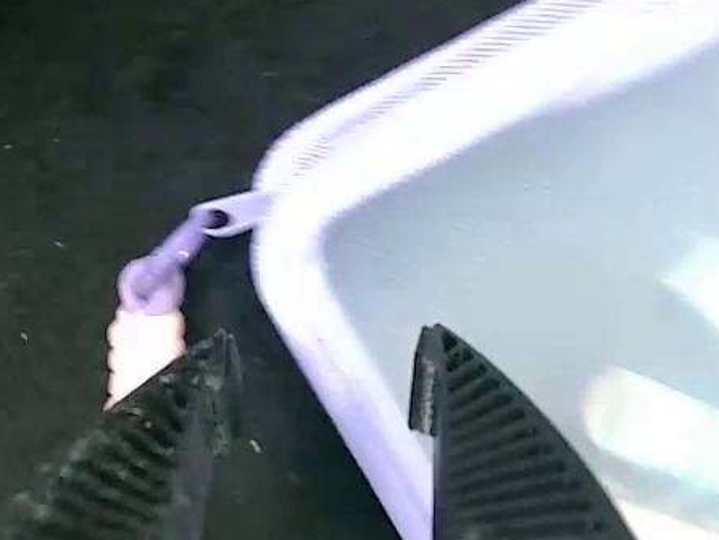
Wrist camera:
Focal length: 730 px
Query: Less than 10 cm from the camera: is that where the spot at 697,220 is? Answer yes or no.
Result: No
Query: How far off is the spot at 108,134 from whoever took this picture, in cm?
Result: 15.7
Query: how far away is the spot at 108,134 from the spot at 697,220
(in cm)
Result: 14.1
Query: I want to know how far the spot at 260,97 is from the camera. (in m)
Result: 0.161
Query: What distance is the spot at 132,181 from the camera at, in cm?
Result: 16.0
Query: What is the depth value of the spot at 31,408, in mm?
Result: 166
